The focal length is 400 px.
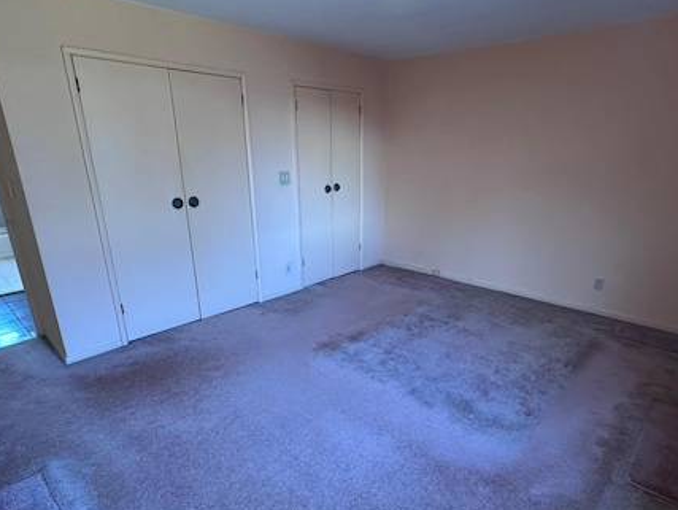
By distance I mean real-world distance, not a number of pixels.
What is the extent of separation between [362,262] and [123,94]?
2.98 m

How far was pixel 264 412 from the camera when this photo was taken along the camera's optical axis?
2.29 metres

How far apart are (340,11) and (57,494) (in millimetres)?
3278

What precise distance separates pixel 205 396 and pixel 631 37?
396cm

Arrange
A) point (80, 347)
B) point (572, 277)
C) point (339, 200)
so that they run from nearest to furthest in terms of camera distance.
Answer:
1. point (80, 347)
2. point (572, 277)
3. point (339, 200)

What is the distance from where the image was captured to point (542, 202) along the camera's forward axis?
372cm

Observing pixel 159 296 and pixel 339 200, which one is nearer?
pixel 159 296

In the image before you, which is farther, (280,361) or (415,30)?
(415,30)

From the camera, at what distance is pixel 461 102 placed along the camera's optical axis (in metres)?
4.15

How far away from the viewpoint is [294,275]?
169 inches

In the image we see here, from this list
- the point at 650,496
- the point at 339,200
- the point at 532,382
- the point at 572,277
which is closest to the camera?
the point at 650,496

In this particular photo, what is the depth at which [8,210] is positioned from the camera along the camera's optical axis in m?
3.14

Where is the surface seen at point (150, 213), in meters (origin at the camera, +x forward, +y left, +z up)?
(3.18, 1.41, 0.29)

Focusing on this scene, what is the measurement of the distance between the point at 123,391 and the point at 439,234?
341 cm

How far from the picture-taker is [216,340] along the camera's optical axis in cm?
321

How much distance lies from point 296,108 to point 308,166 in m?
0.54

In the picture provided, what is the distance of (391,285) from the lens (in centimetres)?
444

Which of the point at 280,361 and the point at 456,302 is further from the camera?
the point at 456,302

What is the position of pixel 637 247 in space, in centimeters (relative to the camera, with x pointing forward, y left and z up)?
(322, -249, 5)

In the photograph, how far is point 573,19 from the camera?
303 cm

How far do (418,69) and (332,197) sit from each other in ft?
5.35

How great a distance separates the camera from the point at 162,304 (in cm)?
337

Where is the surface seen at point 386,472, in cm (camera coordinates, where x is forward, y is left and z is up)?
(181, -23, -103)
